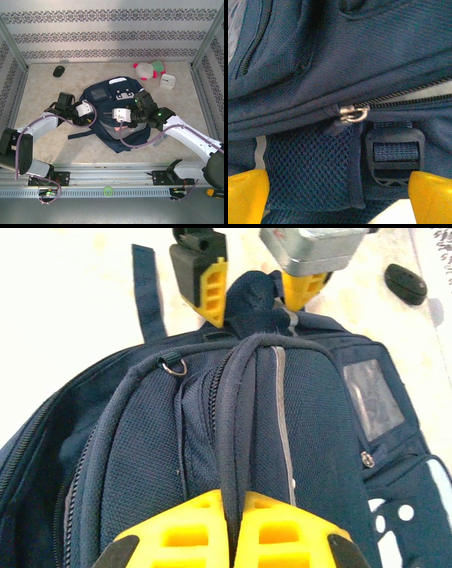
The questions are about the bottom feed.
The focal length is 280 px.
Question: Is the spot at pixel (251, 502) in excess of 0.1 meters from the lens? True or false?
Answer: False.

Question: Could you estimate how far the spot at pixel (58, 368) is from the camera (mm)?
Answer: Approx. 241 millimeters.

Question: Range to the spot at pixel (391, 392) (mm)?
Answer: Approx. 308 millimeters.

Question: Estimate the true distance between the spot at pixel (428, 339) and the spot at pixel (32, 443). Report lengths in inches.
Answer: Approx. 24.3 inches.

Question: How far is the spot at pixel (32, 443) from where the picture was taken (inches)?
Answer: Approx. 6.3 inches.

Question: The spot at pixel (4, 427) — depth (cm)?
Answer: Approx. 21.3 centimeters.

